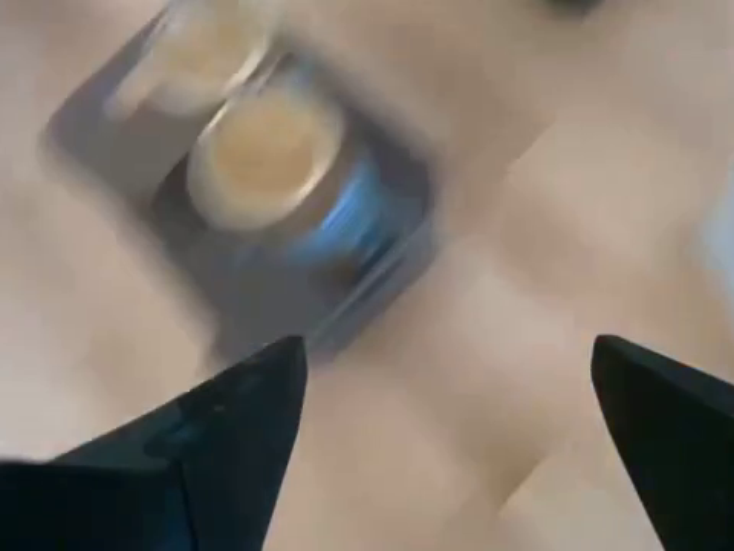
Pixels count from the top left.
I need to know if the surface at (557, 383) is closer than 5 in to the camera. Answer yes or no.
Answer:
no
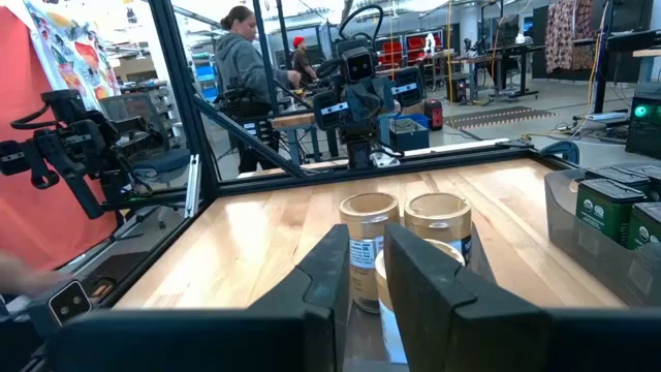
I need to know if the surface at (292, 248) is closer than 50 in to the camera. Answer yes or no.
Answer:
yes
